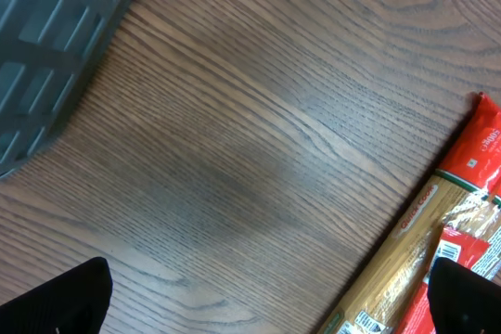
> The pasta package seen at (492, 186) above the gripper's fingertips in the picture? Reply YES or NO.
YES
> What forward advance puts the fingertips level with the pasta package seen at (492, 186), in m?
0.112 m
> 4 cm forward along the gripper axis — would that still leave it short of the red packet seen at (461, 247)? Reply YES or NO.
YES
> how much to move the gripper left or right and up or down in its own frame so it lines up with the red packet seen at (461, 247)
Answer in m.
Right 0.136 m, down 0.068 m
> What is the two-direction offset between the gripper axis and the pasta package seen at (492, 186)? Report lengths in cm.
Right 15.9 cm, down 3.1 cm
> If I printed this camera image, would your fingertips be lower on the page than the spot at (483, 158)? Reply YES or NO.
YES
